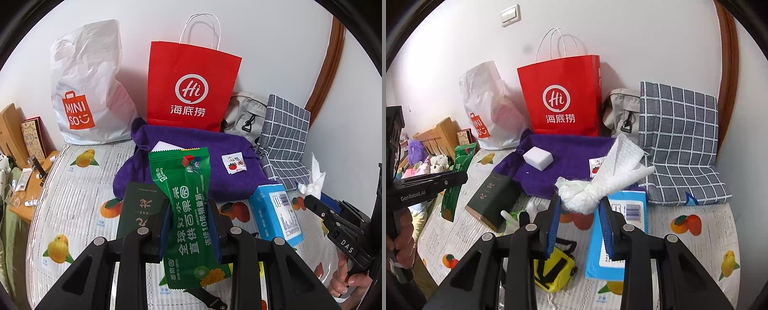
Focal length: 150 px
Camera distance of the white sponge block at (x=537, y=155)? Give it in millimetres. A rough figure will do.
=> 395mm.
How far off is the surface at (x=587, y=277) from whoever took this picture? Give it in millimetres. A rough figure will do.
=> 153mm.
Let me know the depth of the blue tissue pack at (x=636, y=219). Give it in millimetres. A rough figure will do.
=> 208mm.
Distance from camera to the crumpled white cloth at (x=601, y=179): does it exceed 200mm?
=> Nope.
The grey bag at (x=622, y=110): more than 200mm from the lens or not?
=> Yep.
Camera-to-purple towel at (x=567, y=155) range? Give it in millimetres. A rough figure will do.
=> 433mm.
What's the as-the-crow-flies distance from the white sponge block at (x=537, y=155) to the grey bag at (x=622, y=110)? Give it in millimetres. A rough figure will do.
=> 271mm.
